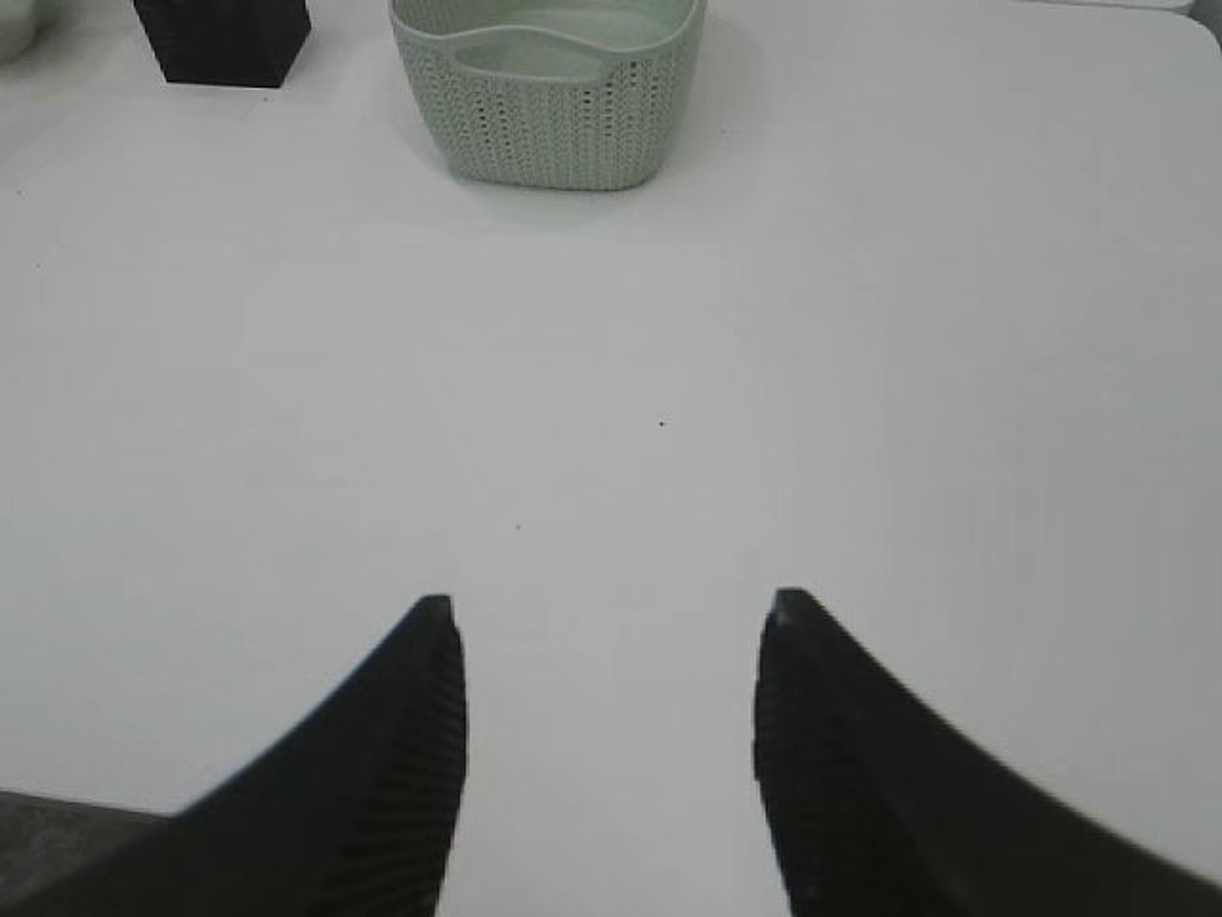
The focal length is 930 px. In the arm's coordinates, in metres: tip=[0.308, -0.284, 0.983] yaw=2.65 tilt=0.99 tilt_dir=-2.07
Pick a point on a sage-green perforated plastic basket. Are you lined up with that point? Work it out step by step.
Sage-green perforated plastic basket: pixel (545, 94)
Where the gripper would land if lowered vertically: (589, 861)
Error right in the image ~ -0.019 m
Error up in the image ~ 0.330 m
Image right, in the arm's axes = (cos(yaw), sin(yaw)) = (cos(2.65), sin(2.65)) = (-0.882, 0.472)
Image up, in the arm's axes = (-sin(yaw), cos(yaw)) = (-0.472, -0.882)
Move = error right * image right + error up * image up = -0.019 * (-0.882, 0.472) + 0.330 * (-0.472, -0.882) = (-0.139, -0.300) m
Target = tip + move = (0.308, -0.284) + (-0.139, -0.300) = (0.169, -0.584) m
Length of the move = sqrt((-0.139)**2 + (-0.300)**2) = 0.331 m
Lined up (within 0.02 m)? 0.331 >= 0.02, so no
